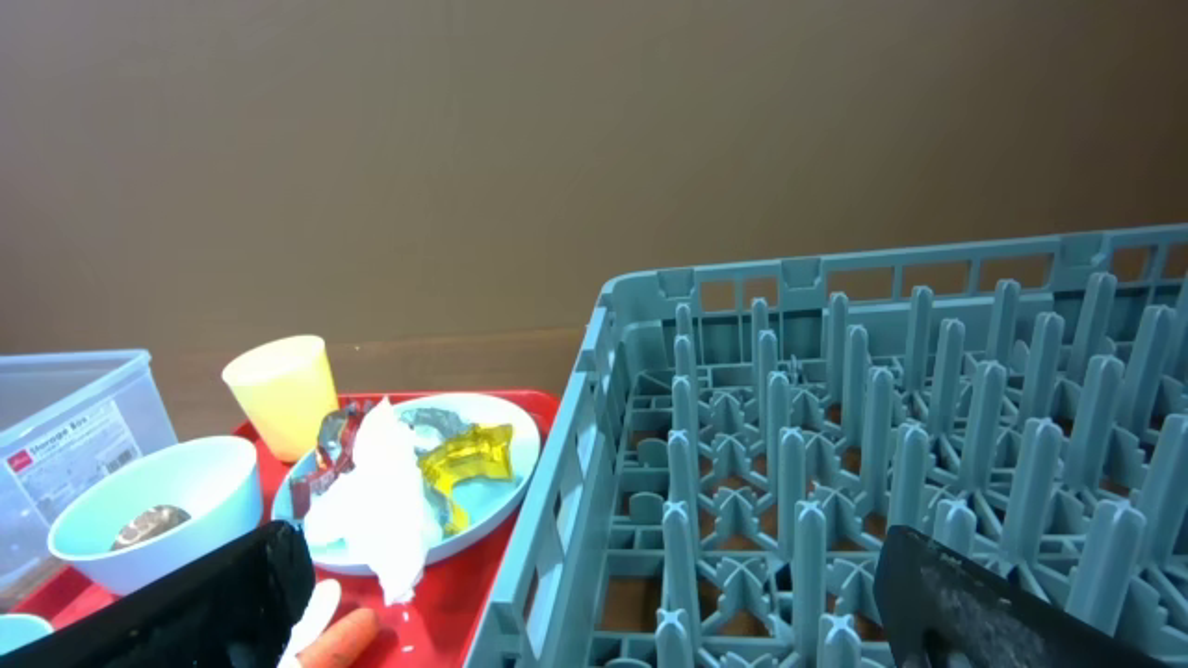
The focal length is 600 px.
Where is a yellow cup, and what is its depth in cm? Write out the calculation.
Pixel: (279, 379)
Edge pixels: (251, 418), (329, 368)
Apparent size = √((329 - 251)² + (418 - 368)²) = 93 px
True size ≈ 6.7 cm
Depth = focal length × true size / apparent size = 600 × 6.7 / 93 = 43.2 cm
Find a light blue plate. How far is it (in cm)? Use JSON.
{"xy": [489, 498], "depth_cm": 38.5}
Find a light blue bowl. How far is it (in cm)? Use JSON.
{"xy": [199, 475], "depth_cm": 42.6}
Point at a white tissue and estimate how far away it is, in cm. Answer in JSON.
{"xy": [374, 513], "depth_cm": 33.8}
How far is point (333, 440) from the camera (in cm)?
41.7
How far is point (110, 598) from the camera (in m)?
0.37
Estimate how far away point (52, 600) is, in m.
0.37
